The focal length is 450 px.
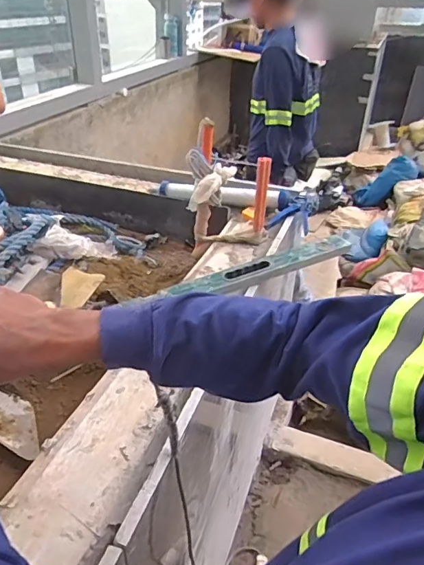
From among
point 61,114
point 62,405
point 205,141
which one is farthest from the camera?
point 61,114

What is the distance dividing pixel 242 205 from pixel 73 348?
40.84 inches

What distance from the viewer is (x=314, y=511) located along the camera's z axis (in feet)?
5.200

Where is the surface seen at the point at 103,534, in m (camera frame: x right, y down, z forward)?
(-0.144, 0.332, 0.603)

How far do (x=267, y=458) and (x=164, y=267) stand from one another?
917 millimetres

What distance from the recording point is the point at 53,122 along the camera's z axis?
2183mm

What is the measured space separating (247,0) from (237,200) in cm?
96.1

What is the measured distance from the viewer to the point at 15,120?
2.021 m

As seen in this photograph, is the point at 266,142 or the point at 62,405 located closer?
the point at 62,405

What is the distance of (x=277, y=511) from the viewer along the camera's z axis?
5.080ft

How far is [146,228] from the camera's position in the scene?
1.454 m

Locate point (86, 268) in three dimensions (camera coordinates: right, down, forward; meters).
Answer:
(-0.342, -0.040, 1.214)

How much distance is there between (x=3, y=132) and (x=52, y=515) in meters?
1.850

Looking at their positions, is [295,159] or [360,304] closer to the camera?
[360,304]

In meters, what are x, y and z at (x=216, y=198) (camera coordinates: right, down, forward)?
(0.012, -0.218, 1.147)

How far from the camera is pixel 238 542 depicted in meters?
1.474

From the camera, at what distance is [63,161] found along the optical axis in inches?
65.10

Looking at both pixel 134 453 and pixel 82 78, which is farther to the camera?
pixel 82 78

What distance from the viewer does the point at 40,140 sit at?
212.4cm

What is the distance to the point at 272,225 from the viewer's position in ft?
4.119

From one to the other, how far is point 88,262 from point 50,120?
1277 mm

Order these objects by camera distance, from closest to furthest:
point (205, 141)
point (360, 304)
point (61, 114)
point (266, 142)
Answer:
point (360, 304) < point (205, 141) < point (266, 142) < point (61, 114)

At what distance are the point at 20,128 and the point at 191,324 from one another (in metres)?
2.005
